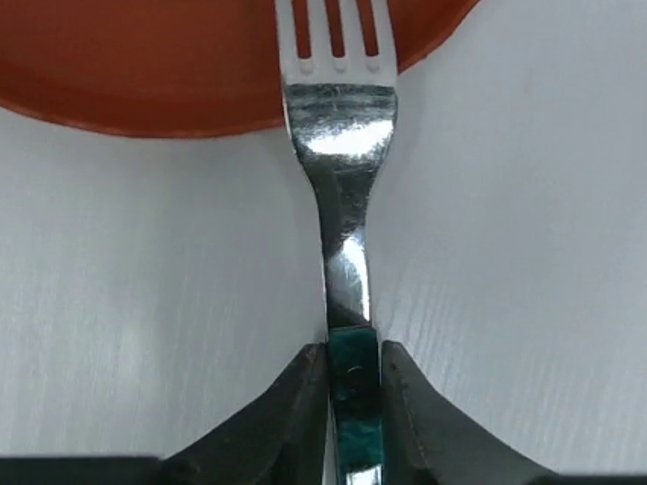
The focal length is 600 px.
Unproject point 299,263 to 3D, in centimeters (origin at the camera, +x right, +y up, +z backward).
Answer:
(-0.5, -0.5, -13.8)

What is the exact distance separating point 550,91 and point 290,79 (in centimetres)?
6.6

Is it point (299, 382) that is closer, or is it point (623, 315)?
point (299, 382)

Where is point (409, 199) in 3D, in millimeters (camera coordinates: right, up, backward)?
(21, 10, -142)

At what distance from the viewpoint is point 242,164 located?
0.134 m

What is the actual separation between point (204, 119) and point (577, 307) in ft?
0.342

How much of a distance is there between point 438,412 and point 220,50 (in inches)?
3.39

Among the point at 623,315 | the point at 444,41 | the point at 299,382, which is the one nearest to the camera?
the point at 299,382

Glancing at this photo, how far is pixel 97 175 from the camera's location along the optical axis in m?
0.128

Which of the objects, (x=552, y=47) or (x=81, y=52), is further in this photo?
(x=552, y=47)

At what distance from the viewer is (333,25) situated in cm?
13.1

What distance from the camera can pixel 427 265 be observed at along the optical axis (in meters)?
0.144

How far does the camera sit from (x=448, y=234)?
0.473 feet

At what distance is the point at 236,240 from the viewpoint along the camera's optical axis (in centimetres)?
13.5

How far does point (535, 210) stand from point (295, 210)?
61 mm

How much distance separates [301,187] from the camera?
0.449 feet

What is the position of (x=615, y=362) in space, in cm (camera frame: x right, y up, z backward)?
(7.9, -3.2, -15.5)

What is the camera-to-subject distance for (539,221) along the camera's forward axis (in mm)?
149

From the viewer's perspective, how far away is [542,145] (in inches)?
5.80

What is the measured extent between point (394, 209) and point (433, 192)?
1.1 centimetres

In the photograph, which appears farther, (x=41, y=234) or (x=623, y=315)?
(x=623, y=315)

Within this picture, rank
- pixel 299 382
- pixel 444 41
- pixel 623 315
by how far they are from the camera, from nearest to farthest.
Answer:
pixel 299 382 → pixel 444 41 → pixel 623 315
